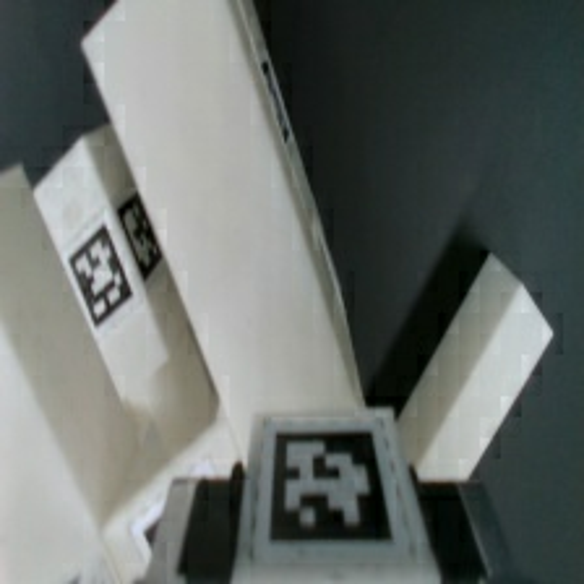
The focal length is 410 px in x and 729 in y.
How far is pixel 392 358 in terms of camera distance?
8.30 inches

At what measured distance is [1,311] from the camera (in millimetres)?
105

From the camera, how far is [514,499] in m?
0.226

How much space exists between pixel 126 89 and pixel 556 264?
0.662 ft

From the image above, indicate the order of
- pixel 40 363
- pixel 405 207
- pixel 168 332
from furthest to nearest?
pixel 405 207 > pixel 168 332 > pixel 40 363

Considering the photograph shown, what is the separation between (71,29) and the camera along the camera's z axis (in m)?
0.181

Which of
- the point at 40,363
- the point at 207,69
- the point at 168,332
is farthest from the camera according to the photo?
the point at 168,332

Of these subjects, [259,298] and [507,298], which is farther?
[507,298]

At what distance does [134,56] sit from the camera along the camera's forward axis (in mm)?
91

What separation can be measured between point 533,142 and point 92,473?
198mm

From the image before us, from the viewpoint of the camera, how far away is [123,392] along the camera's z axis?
0.169 meters

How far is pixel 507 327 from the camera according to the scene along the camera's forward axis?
177 millimetres

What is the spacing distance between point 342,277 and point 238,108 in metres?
0.117

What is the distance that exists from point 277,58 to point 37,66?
107 mm

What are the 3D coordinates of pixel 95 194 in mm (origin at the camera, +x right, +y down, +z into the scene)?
(-76, -20, 156)

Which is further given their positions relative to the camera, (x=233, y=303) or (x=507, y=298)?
(x=507, y=298)

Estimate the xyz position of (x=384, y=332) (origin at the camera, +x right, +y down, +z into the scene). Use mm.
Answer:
(45, 13, 208)

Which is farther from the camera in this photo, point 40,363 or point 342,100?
point 342,100

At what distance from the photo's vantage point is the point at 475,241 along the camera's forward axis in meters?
0.201

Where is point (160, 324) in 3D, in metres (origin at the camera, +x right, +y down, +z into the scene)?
(-0.056, 0.009, 0.170)

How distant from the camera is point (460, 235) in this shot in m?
0.201

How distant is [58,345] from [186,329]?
7.2cm

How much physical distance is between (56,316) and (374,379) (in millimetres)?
145
